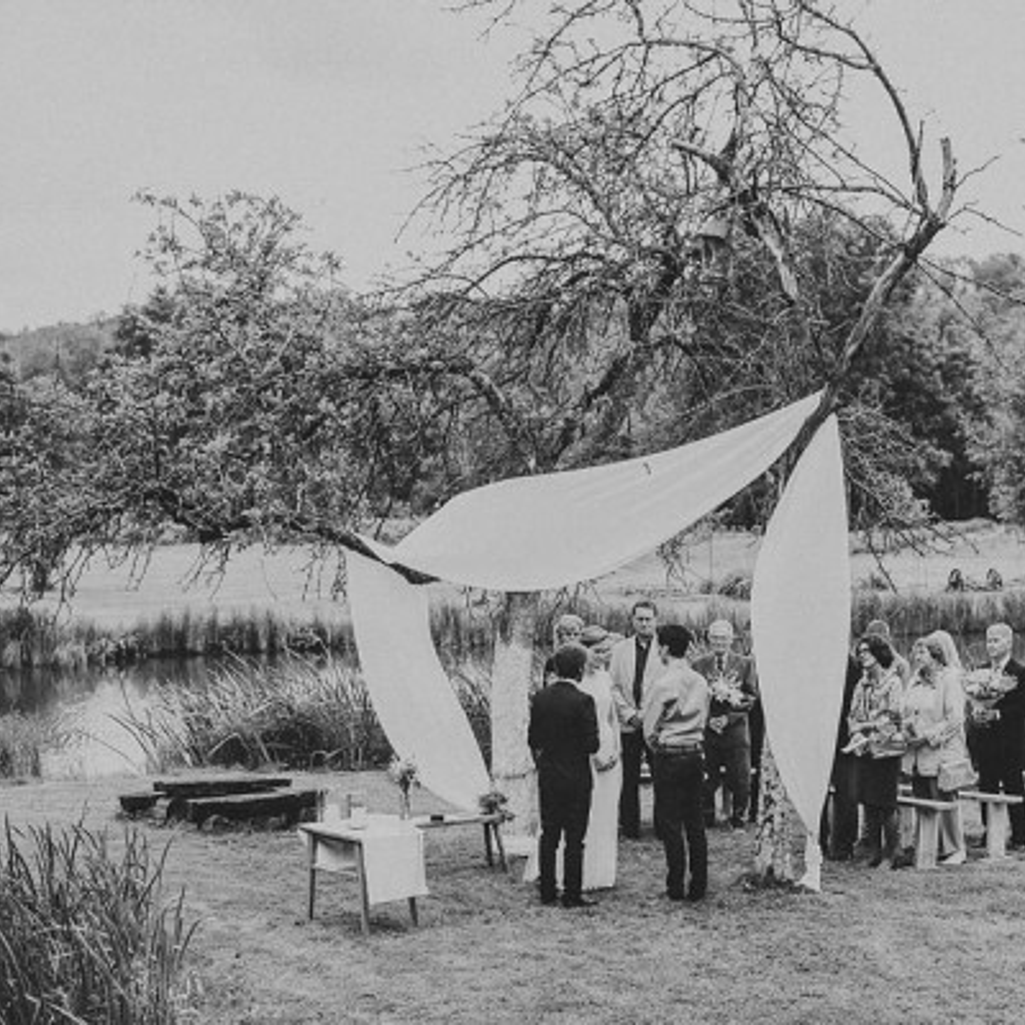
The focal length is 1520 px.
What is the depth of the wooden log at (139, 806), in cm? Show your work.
Edges: (117, 802), (161, 798)
Real size ≈ 34.5 cm
Size in the image = sqrt((161 - 117)^2 + (802 - 798)^2) = 44 px
Distance = focal length * real size / size in the image = 1520 * 34.5 / 44 = 1191.8 cm
